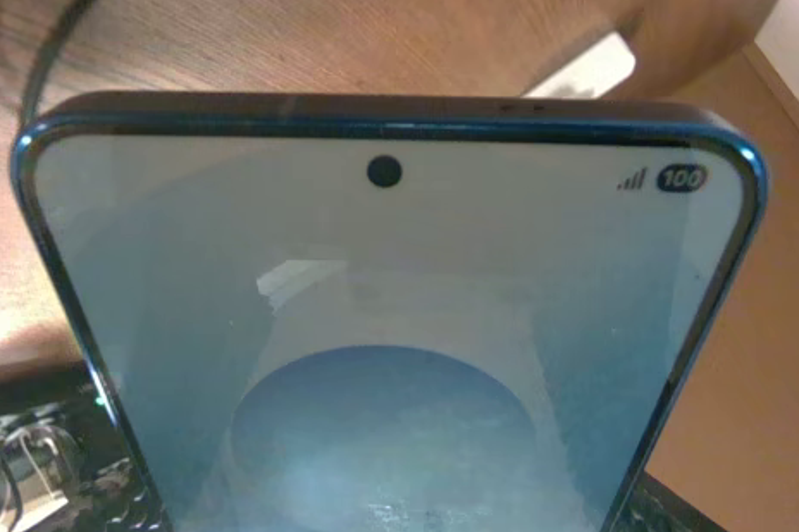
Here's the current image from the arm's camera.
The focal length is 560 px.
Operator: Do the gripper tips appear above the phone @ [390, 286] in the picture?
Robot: no
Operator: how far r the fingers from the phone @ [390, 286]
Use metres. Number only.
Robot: 0.046
